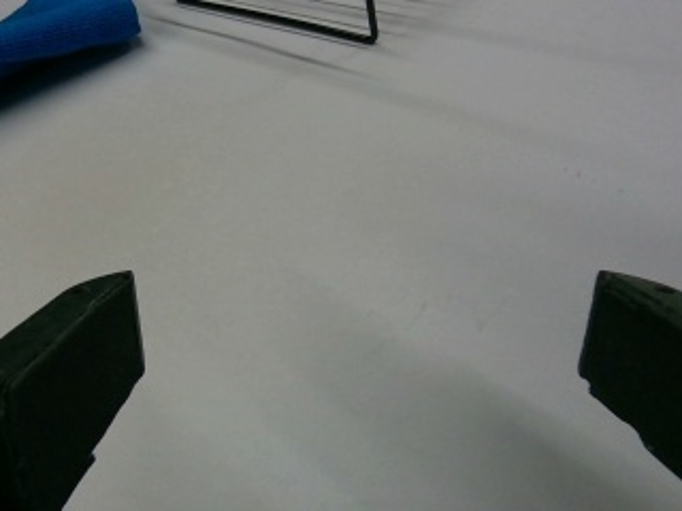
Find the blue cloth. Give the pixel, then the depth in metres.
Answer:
(15,41), 0.276 metres

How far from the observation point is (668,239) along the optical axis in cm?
15.3

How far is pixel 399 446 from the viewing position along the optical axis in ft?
0.424

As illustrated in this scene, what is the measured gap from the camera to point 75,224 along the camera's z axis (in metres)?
0.215

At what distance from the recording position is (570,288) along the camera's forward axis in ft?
0.490

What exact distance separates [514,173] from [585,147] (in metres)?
0.029

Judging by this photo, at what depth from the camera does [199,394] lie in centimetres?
15.0

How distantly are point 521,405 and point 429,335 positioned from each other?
33 millimetres

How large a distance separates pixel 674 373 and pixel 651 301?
0.012 m

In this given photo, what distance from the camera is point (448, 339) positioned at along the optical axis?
14.6 centimetres

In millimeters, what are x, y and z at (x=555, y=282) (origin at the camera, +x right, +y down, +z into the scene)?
(68, 9, 152)

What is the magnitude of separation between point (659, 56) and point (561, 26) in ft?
0.160

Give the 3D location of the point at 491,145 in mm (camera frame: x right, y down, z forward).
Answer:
(62, -45, 194)

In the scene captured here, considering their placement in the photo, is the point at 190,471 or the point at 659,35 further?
the point at 659,35

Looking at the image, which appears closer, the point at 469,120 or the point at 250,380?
the point at 250,380

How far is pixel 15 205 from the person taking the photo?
0.234m

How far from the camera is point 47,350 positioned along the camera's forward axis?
62 mm
